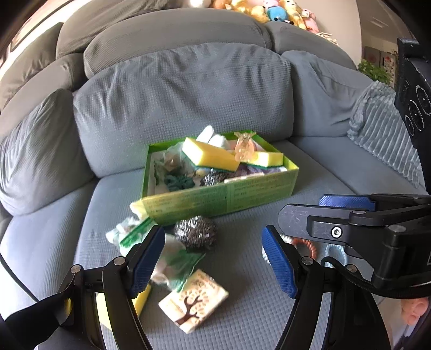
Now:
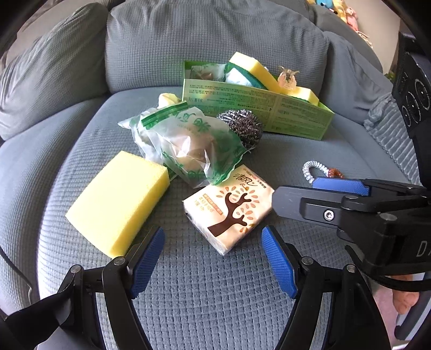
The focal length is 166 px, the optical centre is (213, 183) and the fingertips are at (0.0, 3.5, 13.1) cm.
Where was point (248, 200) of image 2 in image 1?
[200, 301]
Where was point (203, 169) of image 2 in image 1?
[166, 283]
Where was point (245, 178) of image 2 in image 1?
[199, 282]
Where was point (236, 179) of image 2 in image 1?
[192, 284]
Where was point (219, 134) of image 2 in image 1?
[171, 258]
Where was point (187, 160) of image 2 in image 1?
[156, 276]
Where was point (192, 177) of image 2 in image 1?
[162, 286]
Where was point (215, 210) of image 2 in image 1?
[178, 309]
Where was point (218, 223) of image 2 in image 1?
[180, 318]
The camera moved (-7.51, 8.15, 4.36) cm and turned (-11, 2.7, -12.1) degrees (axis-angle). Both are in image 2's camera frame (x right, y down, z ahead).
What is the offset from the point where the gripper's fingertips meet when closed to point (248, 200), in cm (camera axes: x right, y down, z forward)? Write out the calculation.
Match in image 1: (200, 301)
Lens distortion: too large to triangulate
Estimated depth ≈ 13.2 cm
Right of the camera = (x - centre x) · depth / focal length = (248 - 213) · 13.2 / 166 = 2.8 cm
Down from the camera = (y - centre y) · depth / focal length = (200 - 183) · 13.2 / 166 = 1.4 cm
Offset = (right, down, depth) - fingertips = (2.8, 1.4, 13.2) - (0.0, 3.5, 13.1) = (2.8, -2.1, 0.1) cm
Between the fingers? no
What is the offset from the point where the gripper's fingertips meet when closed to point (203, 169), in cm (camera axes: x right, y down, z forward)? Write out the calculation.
Match in image 1: (166, 283)
Lens distortion: too large to triangulate
Estimated depth ≈ 13.4 cm
Right of the camera = (x - centre x) · depth / focal length = (203 - 213) · 13.4 / 166 = -0.8 cm
Down from the camera = (y - centre y) · depth / focal length = (169 - 183) · 13.4 / 166 = -1.1 cm
Offset = (right, down, depth) - fingertips = (-0.8, -1.1, 13.4) - (0.0, 3.5, 13.1) = (-0.8, -4.6, 0.3) cm
Between the fingers? no
